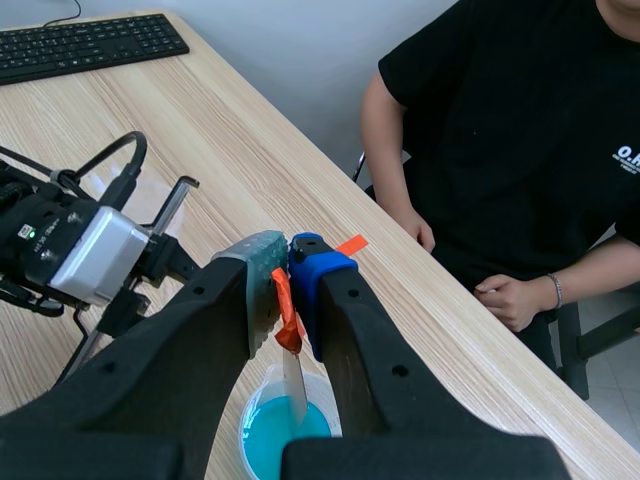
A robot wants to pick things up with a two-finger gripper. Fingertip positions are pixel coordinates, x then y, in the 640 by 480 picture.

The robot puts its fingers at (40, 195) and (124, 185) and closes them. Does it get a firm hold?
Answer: No

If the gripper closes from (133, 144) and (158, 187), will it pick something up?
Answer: No

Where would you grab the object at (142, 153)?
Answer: [[121, 165], [167, 161]]

